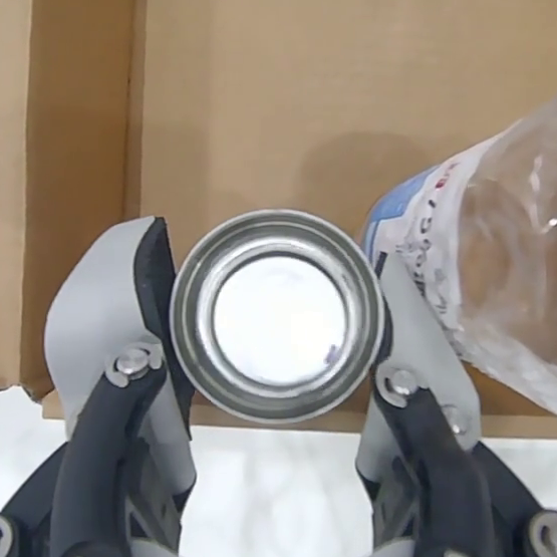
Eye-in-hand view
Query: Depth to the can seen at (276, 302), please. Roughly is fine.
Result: 4 inches
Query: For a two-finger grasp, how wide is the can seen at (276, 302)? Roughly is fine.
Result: 2 inches
